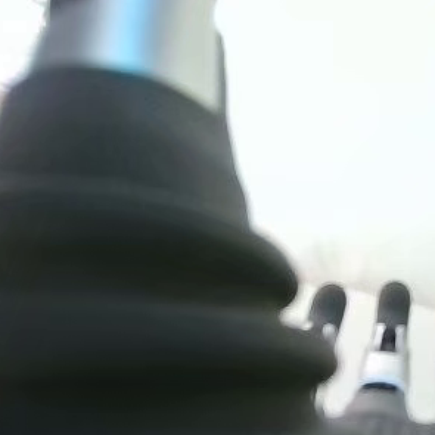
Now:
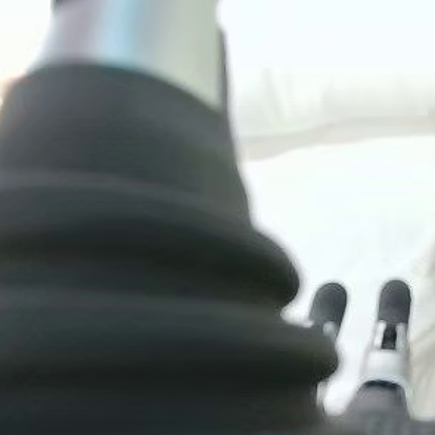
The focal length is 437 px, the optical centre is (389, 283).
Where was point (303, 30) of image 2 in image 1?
[356, 226]
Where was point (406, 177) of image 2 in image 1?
[433, 344]
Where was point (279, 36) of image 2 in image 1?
[339, 224]
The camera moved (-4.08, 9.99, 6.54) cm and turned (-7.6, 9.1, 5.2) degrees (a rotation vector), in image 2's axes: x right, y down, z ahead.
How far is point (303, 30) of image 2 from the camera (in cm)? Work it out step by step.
Match in image 1: (356, 226)
Lens distortion: small
With the camera's turn undone = (356, 226) rotated by (7.6, -9.1, -5.2) degrees = (275, 170)
Disparity in y = 170 - 30 = 140 px
Pixels from centre = 170 - 283 = -113 px
Depth = (focal length × move down - pixels from centre × move ahead) / disparity = (437 × 9.99 - (-113) × 6.54) / 140 = (4365.63 - (-739.02)) / 140 = 5104.65 / 140 = 36.5 cm
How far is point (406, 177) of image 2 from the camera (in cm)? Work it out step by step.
Match in image 1: (433, 344)
Lens distortion: small
With the camera's turn undone = (433, 344) rotated by (7.6, -9.1, -5.2) degrees = (366, 284)
Disparity in y = 284 - 177 = 107 px
Pixels from centre = 284 - 283 = 1 px
Depth = (focal length × move down - pixels from centre × move ahead) / disparity = (437 × 9.99 - 1 × 6.54) / 107 = (4365.63 - 6.54) / 107 = 4359.09 / 107 = 40.7 cm
